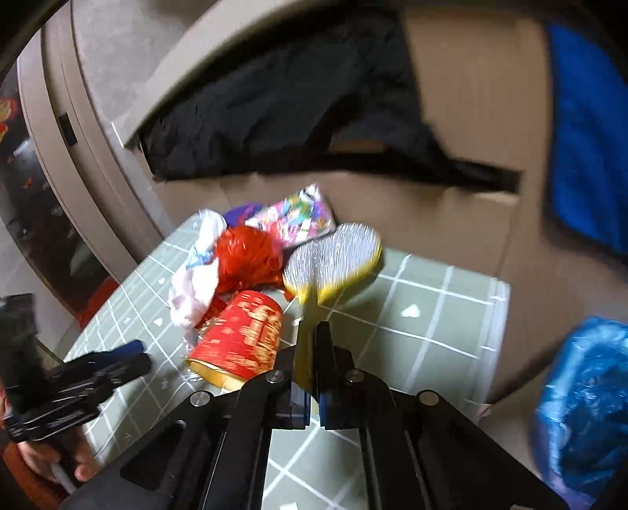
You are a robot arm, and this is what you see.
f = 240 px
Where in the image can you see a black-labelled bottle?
There isn't a black-labelled bottle in this view.

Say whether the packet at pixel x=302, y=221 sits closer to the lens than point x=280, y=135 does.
no

